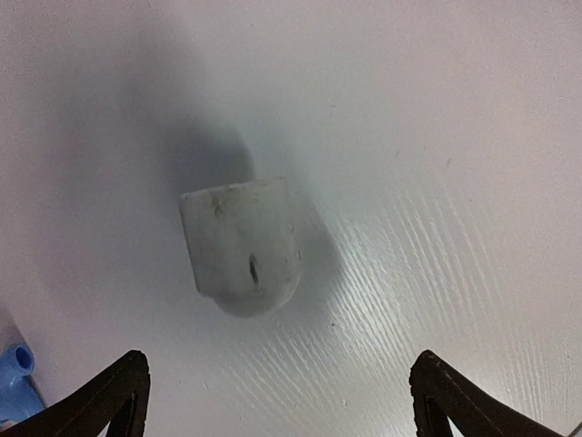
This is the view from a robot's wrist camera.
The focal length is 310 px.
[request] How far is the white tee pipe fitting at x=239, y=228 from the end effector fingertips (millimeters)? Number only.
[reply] 53
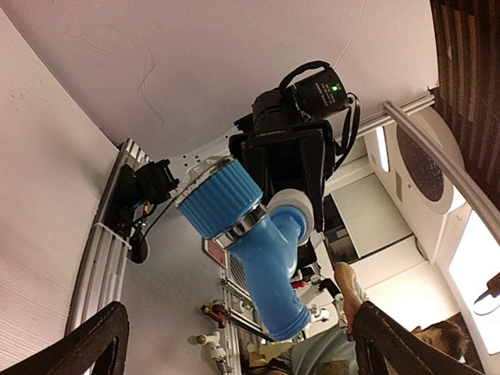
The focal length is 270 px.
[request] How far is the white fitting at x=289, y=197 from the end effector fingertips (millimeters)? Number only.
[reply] 105
